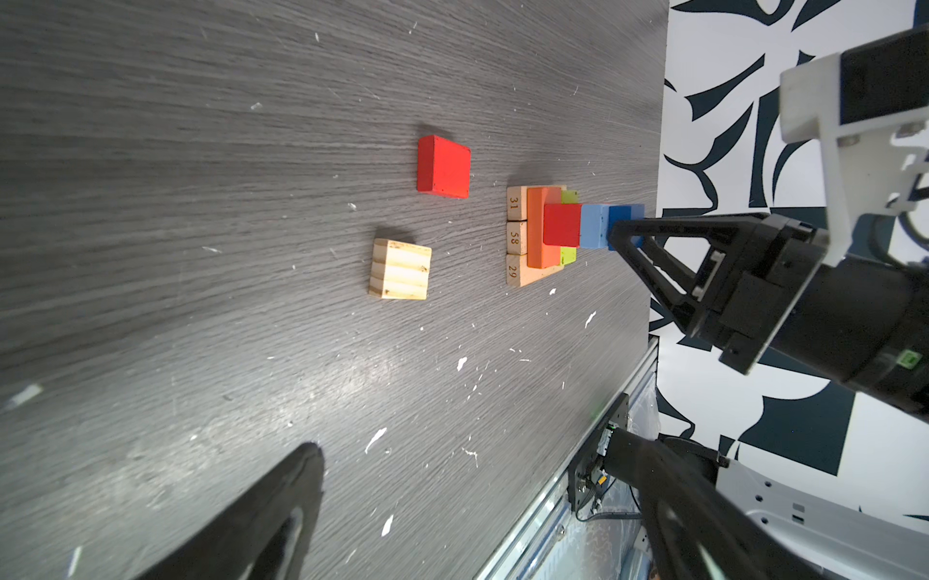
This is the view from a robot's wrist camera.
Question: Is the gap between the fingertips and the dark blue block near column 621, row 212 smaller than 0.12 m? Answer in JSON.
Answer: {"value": false}

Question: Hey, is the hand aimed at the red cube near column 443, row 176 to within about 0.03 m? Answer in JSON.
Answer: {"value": false}

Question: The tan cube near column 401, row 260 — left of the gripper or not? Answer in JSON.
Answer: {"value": true}

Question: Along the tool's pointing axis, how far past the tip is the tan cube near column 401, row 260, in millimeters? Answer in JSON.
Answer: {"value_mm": 99}

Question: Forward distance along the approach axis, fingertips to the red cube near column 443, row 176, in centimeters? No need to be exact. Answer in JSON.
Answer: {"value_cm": 13}

